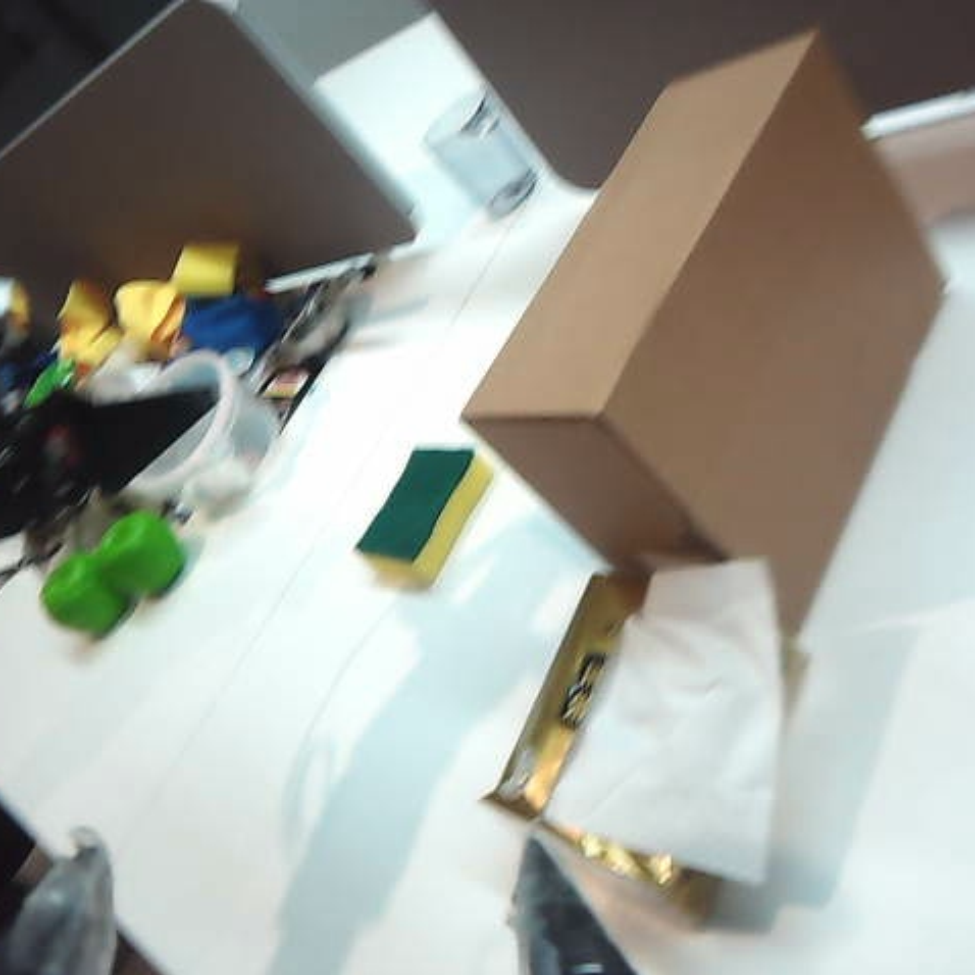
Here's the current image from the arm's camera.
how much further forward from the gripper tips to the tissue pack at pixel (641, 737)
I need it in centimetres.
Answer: 22.2
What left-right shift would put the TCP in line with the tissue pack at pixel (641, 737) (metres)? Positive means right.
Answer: +0.104
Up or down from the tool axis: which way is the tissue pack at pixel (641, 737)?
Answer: down
